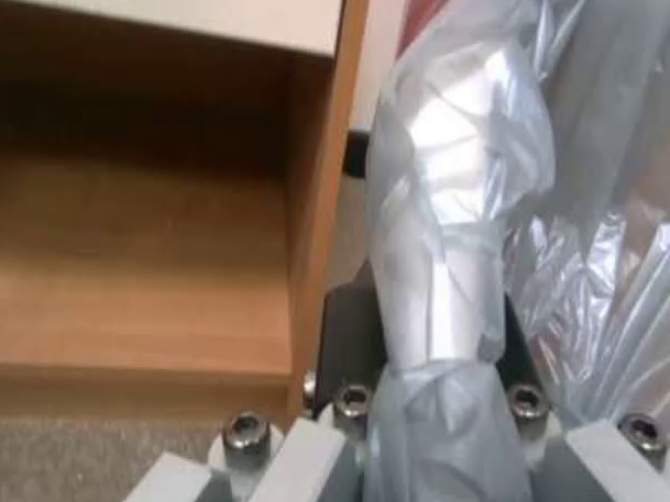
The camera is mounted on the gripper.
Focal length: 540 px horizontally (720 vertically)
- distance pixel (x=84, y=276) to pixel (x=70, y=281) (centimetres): 1.0
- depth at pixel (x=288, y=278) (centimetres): 47.2
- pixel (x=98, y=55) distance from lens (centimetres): 58.2
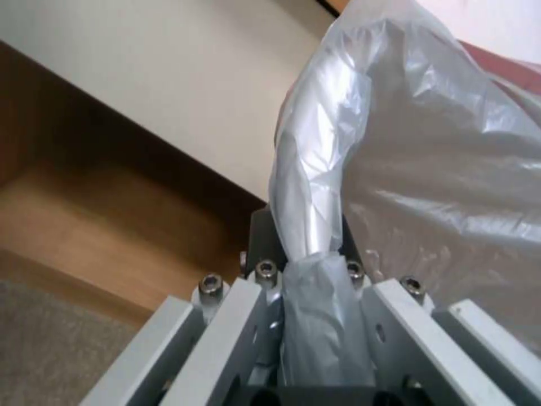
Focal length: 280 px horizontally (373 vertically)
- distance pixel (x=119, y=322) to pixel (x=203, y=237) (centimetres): 16.8
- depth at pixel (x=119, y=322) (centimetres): 41.2
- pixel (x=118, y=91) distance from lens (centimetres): 23.4
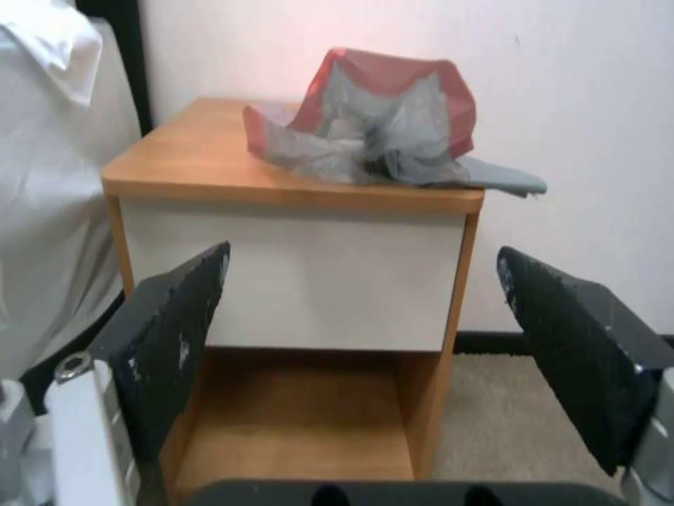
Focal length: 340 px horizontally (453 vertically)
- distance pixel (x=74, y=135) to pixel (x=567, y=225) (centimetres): 87.8
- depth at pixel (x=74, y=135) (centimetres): 39.1
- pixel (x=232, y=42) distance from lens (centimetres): 58.8
